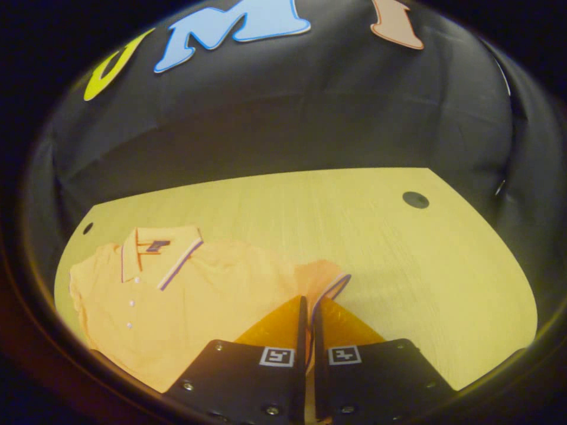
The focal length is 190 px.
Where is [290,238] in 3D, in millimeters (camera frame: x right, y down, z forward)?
(10, 39, 251)

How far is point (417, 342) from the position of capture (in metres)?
0.10

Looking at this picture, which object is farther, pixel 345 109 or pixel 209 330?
pixel 345 109

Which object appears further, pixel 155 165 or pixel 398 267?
pixel 155 165

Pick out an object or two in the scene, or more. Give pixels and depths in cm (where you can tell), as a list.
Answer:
- shirt [178, 301]: 17.8 cm
- tabletop [378, 247]: 21.4 cm
- sleeve [325, 281]

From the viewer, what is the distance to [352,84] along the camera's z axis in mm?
262

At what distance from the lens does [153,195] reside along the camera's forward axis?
414mm

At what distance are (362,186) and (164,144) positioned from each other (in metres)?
0.45

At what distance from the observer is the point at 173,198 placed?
15.21 inches

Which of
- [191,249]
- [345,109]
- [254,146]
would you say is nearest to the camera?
[191,249]

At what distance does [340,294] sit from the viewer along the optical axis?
0.571 feet

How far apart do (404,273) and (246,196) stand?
29.5 centimetres

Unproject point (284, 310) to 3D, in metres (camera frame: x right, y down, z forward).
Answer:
(-0.001, 0.071, 0.105)

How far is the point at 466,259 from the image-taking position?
16.0cm

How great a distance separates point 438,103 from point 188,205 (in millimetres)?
613

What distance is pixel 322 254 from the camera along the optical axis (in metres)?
0.22

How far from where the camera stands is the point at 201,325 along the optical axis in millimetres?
148

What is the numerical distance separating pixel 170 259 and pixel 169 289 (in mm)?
53
